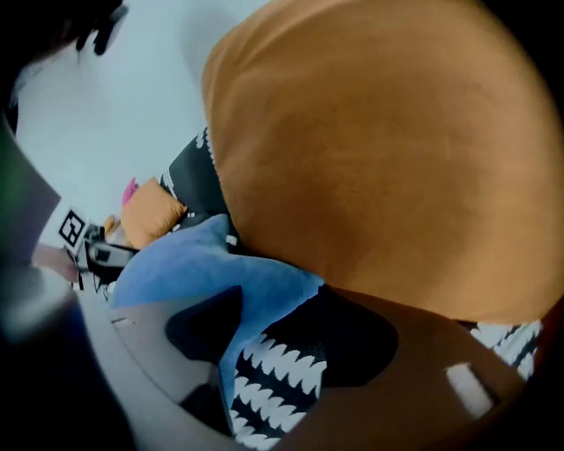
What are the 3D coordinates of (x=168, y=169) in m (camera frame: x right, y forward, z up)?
(-0.584, 0.541, 0.282)

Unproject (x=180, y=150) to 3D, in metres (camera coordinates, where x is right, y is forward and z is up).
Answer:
(-0.473, 0.488, 0.345)

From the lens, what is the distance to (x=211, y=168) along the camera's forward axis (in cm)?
34.9

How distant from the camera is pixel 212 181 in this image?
37.8 centimetres

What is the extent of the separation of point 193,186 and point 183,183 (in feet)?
0.325

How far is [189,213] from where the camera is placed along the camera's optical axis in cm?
64.8

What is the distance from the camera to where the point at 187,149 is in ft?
1.223

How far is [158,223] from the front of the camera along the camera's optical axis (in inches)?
22.78

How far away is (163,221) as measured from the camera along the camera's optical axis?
0.596 m

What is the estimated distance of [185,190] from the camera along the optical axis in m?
0.526

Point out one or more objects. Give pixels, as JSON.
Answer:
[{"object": "big orange cushion", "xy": [379, 158]}, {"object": "blue star cushion", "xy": [195, 264]}]

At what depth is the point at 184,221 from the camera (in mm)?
615
